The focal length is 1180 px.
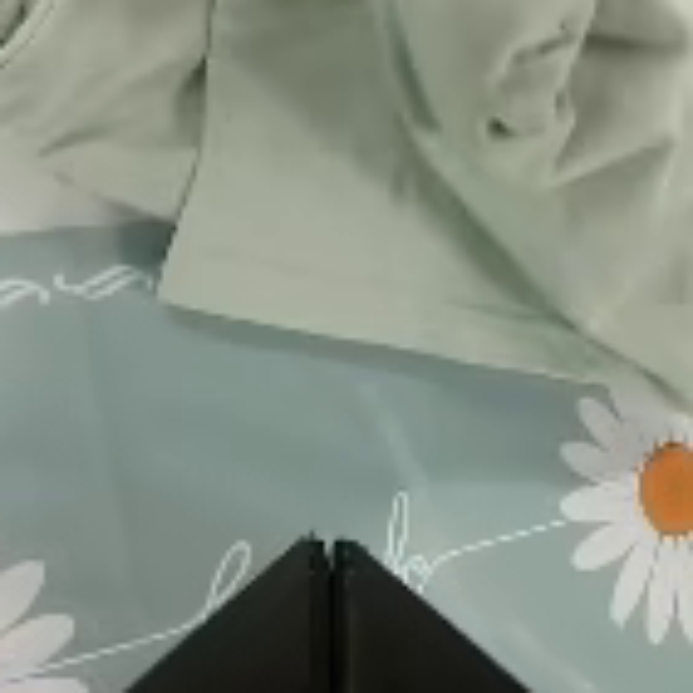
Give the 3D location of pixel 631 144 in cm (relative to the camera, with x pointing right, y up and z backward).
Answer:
(11.7, 8.3, -49.0)

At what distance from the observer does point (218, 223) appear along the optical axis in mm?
397

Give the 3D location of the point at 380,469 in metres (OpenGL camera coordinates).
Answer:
(0.012, -0.043, -0.414)

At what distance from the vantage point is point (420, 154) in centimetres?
44.0

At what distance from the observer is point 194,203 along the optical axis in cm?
39.4

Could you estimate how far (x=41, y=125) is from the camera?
1.224 feet

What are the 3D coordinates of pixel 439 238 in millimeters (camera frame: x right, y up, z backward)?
(35, 40, -439)

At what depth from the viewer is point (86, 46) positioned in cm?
38.3

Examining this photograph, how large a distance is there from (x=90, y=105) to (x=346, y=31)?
10.2cm

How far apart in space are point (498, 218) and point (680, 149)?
103 mm

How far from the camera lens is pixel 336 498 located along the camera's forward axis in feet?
1.33

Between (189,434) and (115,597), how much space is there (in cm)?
5.7

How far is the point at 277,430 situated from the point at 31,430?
82 mm

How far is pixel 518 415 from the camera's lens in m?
0.45

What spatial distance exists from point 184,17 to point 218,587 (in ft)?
0.62

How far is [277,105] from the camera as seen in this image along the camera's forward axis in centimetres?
41.4

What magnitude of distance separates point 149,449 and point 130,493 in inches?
0.61

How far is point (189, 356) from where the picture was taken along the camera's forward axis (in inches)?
15.19
